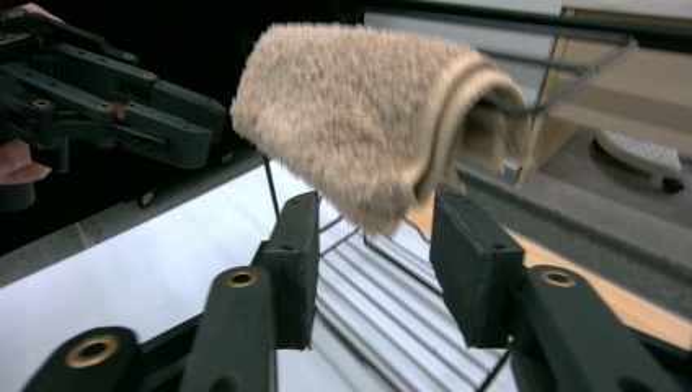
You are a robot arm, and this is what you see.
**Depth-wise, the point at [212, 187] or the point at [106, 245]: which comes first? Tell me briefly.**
The point at [106, 245] is closer to the camera.

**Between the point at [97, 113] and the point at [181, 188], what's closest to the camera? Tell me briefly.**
Looks like the point at [97, 113].

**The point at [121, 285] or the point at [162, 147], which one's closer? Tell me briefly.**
The point at [162, 147] is closer to the camera.

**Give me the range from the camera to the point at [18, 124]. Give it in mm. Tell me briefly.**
I'd estimate 160 mm.

